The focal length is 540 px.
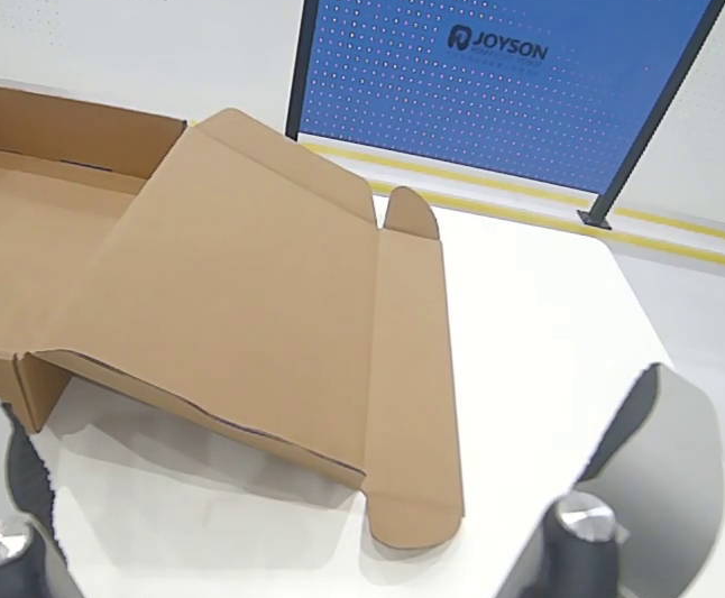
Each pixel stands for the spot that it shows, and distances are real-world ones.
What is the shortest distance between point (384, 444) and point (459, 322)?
0.534 feet

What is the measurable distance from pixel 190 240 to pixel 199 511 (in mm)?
192

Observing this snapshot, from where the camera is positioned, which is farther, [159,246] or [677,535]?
[159,246]

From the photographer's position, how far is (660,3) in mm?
2120

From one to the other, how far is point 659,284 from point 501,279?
196.9 cm

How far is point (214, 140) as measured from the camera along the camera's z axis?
49.7 cm

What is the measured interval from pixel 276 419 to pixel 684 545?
0.246 metres

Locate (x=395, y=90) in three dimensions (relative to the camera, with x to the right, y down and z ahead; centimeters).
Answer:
(13.1, -83.8, 233.2)

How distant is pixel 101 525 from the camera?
0.852ft

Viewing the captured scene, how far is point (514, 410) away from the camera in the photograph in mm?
403

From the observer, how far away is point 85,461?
28.6cm

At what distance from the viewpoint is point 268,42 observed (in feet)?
7.239

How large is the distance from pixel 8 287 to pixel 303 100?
213.3 cm

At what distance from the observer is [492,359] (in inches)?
17.40

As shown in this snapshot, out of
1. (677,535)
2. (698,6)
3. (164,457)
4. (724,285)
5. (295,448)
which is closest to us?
(677,535)

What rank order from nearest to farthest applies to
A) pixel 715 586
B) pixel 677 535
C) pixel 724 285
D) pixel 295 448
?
pixel 677 535
pixel 295 448
pixel 715 586
pixel 724 285

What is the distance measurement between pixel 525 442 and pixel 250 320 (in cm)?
20.9

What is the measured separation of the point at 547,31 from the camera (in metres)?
2.189

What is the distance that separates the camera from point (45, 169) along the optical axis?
50.6cm

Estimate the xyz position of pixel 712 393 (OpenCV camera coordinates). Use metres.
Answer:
(1.096, 0.298, 1.757)

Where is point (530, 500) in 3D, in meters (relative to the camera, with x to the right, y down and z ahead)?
(0.108, 0.129, 0.342)

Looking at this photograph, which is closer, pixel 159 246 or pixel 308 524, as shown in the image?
pixel 308 524

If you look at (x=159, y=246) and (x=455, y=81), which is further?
(x=455, y=81)
